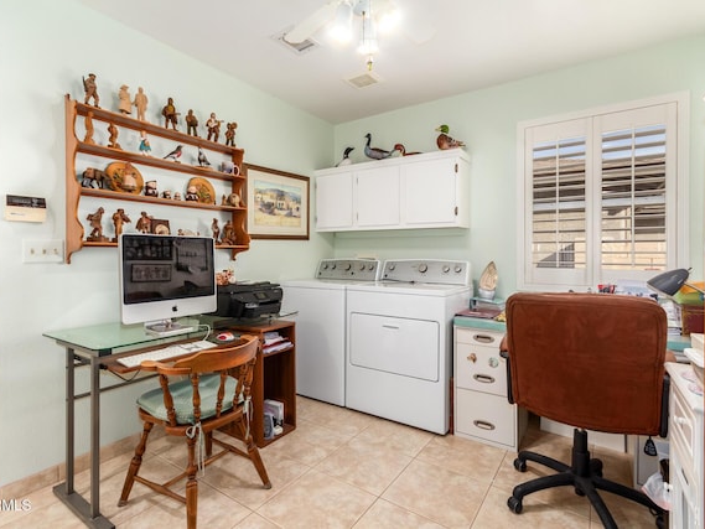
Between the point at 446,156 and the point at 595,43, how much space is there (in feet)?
3.53

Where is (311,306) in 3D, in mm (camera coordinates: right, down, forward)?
(-326, 331, 3037)

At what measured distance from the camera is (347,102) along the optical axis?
3.31m

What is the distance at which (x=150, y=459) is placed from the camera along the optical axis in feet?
7.13

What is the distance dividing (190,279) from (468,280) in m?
1.98

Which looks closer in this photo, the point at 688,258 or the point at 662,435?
the point at 662,435

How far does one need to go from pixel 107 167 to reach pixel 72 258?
0.53 m

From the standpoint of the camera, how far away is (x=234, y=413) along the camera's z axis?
1.76 meters

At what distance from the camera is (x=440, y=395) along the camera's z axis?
250 cm

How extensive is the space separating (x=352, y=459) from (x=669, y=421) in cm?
149

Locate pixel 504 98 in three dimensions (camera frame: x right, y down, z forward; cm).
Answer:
(115, -126, 298)

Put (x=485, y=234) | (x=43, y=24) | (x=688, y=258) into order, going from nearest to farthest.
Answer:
(x=43, y=24)
(x=688, y=258)
(x=485, y=234)

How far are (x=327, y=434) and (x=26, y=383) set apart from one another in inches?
65.8

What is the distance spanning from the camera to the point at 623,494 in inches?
68.5

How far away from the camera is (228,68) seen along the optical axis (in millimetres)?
2734

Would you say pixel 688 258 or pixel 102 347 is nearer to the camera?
pixel 102 347

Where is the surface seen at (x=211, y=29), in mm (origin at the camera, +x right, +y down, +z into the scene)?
(-830, -1378, 2240)

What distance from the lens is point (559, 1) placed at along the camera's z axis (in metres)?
2.01

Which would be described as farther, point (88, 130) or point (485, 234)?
point (485, 234)

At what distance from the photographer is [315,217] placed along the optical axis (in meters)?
3.67

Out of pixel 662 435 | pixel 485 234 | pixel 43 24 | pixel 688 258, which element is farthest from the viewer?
pixel 485 234

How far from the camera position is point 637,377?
1526 mm

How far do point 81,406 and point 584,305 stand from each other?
248 cm
